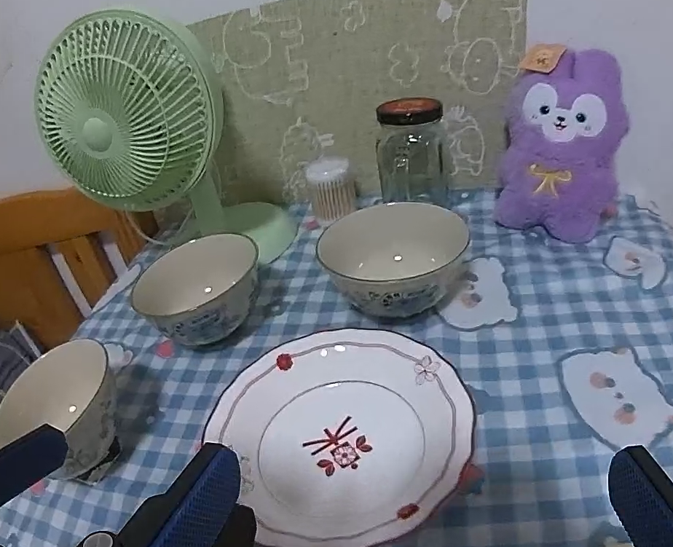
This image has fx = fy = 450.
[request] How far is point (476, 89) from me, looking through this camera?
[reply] 0.490 meters.
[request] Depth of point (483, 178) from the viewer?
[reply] I'd say 0.552 meters.
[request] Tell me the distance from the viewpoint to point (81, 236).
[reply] Depth: 0.702 meters.
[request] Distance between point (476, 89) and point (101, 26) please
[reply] I get 0.414 meters.
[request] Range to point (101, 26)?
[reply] Estimated at 0.310 meters.
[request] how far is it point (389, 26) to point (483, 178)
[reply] approx 0.230 meters
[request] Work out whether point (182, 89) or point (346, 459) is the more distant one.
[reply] Probably point (182, 89).
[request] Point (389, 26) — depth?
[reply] Maybe 0.470 meters.
